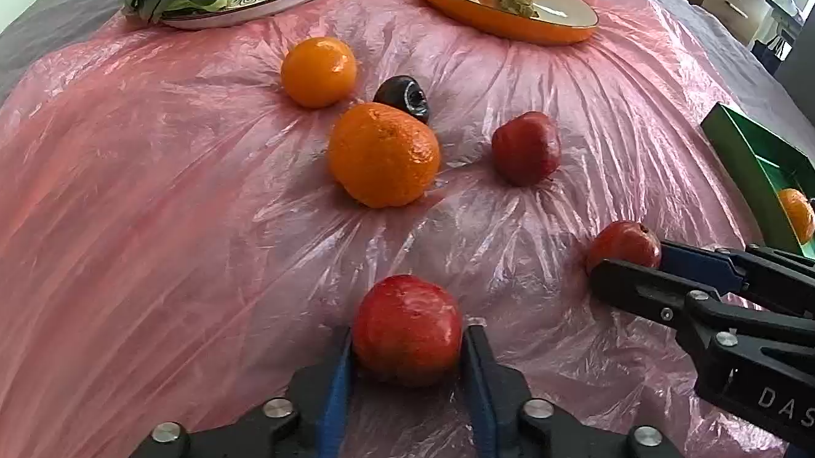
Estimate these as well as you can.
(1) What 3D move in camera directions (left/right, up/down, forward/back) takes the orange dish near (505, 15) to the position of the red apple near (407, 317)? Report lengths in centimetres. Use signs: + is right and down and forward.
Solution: (-7.3, 18.5, -13.3)
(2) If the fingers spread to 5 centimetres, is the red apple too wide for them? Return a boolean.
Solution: False
